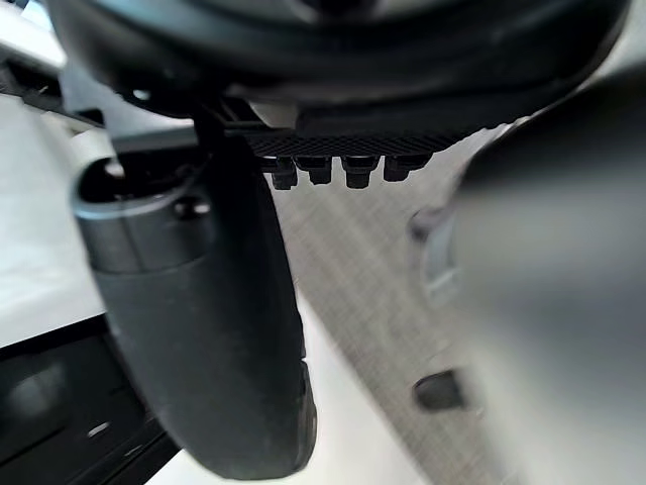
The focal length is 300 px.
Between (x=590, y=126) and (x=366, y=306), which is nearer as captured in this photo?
(x=590, y=126)

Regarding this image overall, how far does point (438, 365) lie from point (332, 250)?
32.2 centimetres

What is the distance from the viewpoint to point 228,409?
0.06 meters

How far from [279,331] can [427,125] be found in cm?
5.2

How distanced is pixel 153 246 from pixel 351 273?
62.1cm

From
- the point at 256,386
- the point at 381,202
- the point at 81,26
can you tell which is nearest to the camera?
the point at 81,26

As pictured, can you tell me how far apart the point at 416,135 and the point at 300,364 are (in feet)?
0.20

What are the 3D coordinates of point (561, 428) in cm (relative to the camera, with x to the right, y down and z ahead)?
(4.1, 3.2, 5.3)

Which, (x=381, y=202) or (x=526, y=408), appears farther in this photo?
(x=381, y=202)

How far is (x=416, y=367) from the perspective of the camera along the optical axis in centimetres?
63.6

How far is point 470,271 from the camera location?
0.07 m

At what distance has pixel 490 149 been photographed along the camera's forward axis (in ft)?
0.22

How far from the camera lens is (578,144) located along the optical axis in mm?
53

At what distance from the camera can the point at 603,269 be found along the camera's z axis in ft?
0.16

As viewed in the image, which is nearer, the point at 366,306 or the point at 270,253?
the point at 270,253

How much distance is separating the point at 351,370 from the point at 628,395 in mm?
673

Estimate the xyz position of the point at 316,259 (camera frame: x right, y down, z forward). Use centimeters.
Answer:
(-2.6, 2.7, 68.1)

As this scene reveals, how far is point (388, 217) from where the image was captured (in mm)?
633

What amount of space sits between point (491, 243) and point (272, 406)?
5.8cm

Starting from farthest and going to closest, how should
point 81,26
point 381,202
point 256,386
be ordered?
point 381,202 → point 256,386 → point 81,26

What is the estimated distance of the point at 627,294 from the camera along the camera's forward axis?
0.05 m

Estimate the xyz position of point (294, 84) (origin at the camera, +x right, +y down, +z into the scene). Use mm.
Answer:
(-5, -26, 49)

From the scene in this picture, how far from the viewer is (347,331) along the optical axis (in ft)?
2.20
